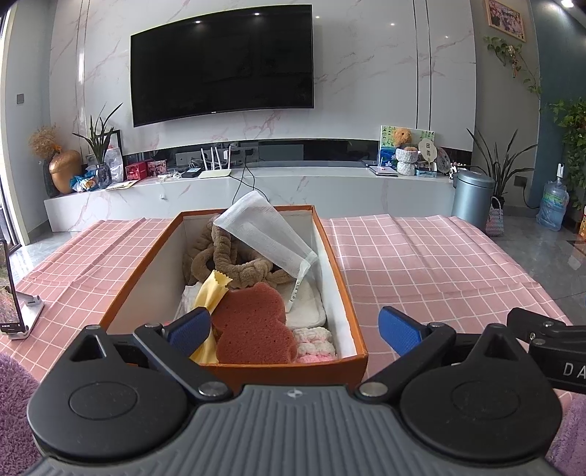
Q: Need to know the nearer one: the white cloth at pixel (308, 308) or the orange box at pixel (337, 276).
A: the orange box
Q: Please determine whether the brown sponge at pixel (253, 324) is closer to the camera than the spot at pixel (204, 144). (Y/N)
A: Y
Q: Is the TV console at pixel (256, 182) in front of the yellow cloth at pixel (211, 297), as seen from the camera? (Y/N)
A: N
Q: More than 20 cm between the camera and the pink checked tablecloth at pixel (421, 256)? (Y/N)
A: Y
